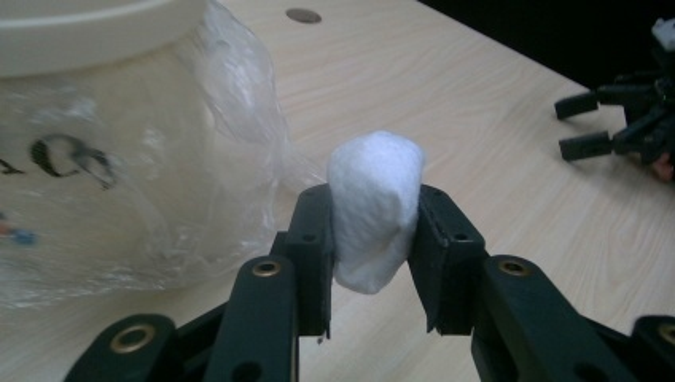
- How far does the white cotton ball seen at (376, 209) sit from the spot at pixel (481, 333) (inches)? Leave out the unit.
= 1.5
- How far does the spot at pixel (507, 199) sit from the spot at pixel (479, 46) (inches)? Leave out the unit.
= 12.6
- How far does the spot at pixel (46, 80) sit from the spot at pixel (164, 269) (inches)? Leave out the unit.
= 4.1
- How far does the spot at pixel (491, 218) sit from the spot at pixel (311, 214) (inches)? Leave out the unit.
= 9.0
- Depth to the spot at pixel (481, 333), please. Use inches. Leave out the unit.
= 2.9
- How far back from the lens is the white cotton ball seen at (376, 209) (inches)? Leave out the unit.
= 3.5
